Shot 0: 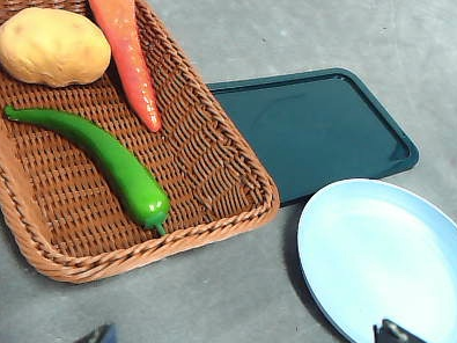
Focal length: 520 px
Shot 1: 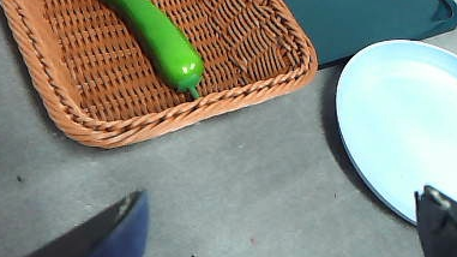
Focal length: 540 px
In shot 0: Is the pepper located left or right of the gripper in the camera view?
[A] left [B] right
A
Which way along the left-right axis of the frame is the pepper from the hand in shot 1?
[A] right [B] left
B
